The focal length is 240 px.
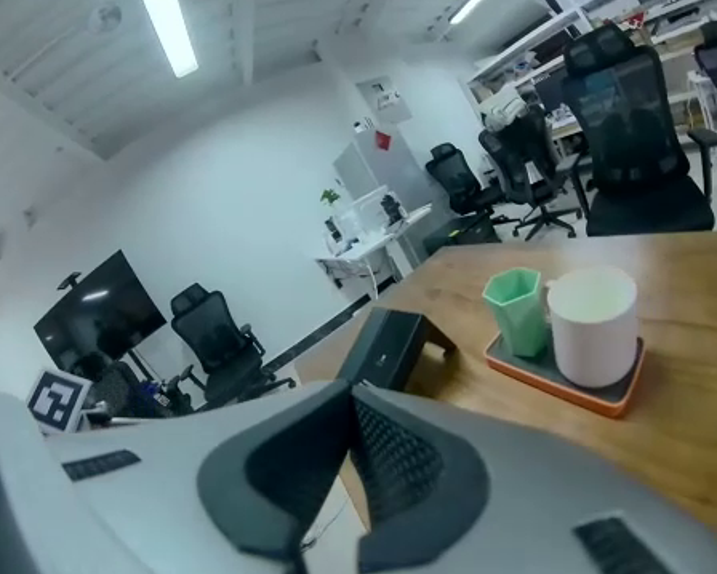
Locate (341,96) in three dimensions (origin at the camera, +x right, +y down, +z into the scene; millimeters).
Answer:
(-163, -1946, 2035)

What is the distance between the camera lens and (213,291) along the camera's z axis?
1.751 meters

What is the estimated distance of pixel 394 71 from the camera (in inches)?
79.82

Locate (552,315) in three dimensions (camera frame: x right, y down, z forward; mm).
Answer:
(162, 27, 172)

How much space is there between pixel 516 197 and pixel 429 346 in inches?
66.40

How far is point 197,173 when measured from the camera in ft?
5.626

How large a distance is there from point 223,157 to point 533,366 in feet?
7.894

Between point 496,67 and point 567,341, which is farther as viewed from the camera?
point 496,67

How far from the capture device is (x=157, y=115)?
1.484m

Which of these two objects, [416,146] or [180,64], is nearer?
[180,64]

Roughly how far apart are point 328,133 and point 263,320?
1.882 meters

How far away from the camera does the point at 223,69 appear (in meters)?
1.497

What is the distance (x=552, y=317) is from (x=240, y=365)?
1.828m

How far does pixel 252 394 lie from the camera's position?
5.612 feet

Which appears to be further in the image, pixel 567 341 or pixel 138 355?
pixel 138 355

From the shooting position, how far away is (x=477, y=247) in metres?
0.592

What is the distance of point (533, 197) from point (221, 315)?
8.115ft

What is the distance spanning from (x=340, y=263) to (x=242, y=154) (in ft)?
4.380

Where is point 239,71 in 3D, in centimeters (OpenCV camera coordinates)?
(-113.1, -203.2, 161.9)

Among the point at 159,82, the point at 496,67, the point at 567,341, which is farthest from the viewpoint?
the point at 496,67

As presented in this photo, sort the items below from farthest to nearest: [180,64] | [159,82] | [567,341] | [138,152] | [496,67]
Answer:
[496,67], [138,152], [159,82], [180,64], [567,341]

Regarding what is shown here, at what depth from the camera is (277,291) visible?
6.888 feet

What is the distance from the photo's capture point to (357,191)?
2018mm
